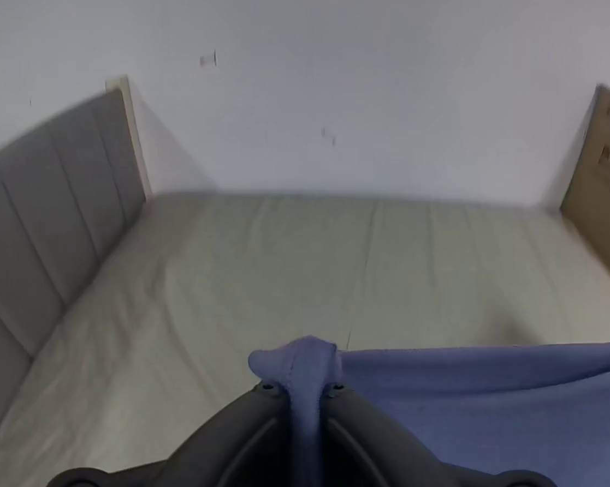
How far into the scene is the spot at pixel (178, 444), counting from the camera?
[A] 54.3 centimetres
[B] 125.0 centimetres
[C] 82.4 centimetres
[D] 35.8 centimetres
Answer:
[D]
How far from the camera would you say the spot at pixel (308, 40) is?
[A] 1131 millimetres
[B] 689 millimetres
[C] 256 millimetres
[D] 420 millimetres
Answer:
[B]
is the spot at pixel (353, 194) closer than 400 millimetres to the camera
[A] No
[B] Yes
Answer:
[A]
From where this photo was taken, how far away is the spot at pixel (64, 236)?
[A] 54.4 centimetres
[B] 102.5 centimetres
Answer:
[A]
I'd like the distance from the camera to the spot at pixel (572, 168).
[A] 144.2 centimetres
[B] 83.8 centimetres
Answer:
[B]
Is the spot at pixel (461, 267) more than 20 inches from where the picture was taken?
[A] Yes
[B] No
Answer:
[A]
